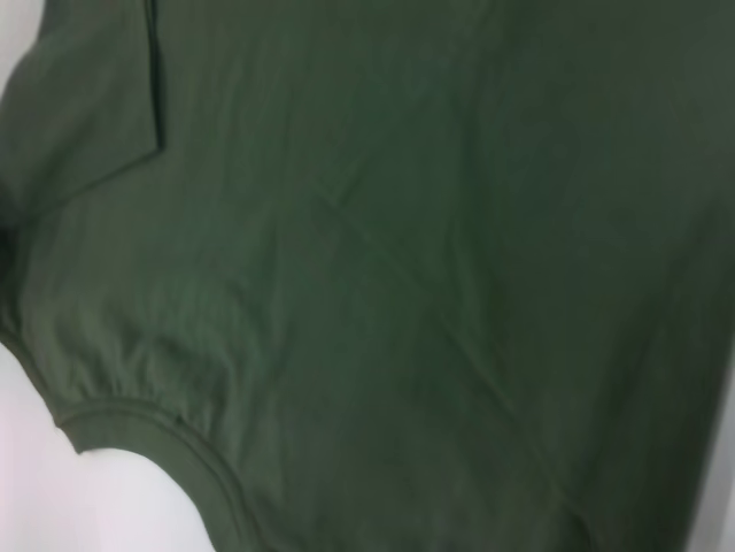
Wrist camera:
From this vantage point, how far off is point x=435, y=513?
around 24.8 cm
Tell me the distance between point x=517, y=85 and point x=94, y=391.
around 28.6 cm
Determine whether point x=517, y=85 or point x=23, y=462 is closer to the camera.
point x=517, y=85
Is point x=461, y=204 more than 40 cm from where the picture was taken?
nope
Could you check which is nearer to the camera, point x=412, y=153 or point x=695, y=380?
point x=695, y=380
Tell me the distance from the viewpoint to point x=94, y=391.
around 39.4 cm
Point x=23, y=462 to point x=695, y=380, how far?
around 41.1 cm
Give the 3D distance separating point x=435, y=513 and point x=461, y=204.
around 11.2 cm
